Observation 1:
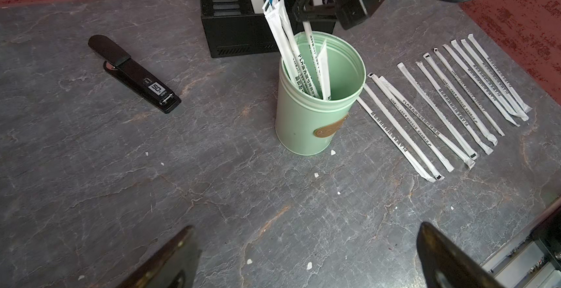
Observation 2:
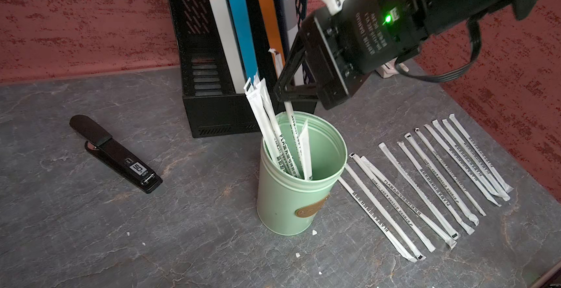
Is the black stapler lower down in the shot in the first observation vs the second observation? no
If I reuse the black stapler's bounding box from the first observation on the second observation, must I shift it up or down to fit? down
